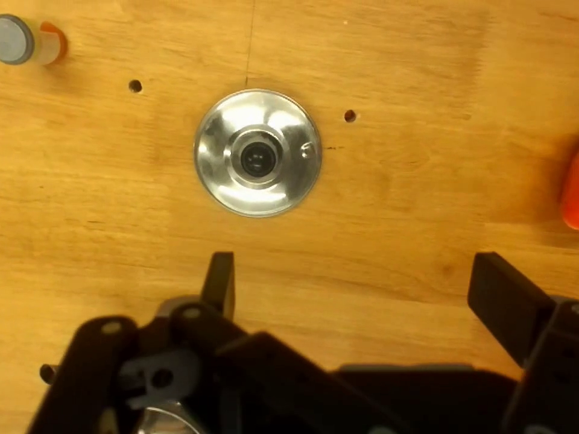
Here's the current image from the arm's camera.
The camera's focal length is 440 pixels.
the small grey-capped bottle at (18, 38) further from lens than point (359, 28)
No.
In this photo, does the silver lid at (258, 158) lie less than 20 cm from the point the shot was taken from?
No.
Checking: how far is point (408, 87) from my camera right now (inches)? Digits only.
12.7
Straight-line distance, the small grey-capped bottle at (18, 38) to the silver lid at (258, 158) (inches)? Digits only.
6.5
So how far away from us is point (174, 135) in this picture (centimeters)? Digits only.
32.8
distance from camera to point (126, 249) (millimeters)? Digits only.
353
